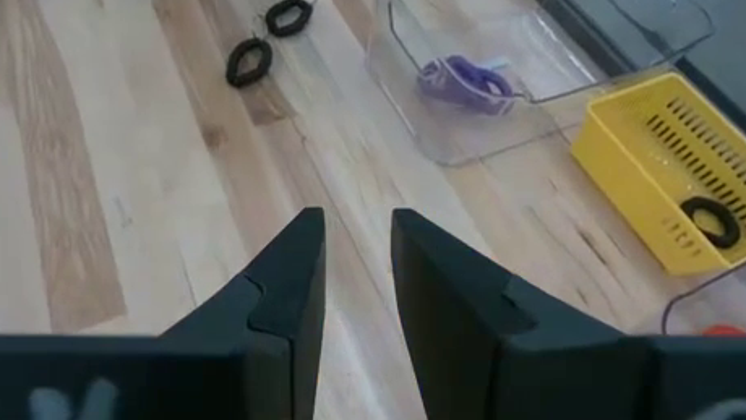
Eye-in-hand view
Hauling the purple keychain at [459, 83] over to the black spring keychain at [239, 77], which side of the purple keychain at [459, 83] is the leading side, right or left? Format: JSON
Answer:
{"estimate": "left"}
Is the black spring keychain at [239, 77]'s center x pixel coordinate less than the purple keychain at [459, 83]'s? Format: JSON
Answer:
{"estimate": "yes"}
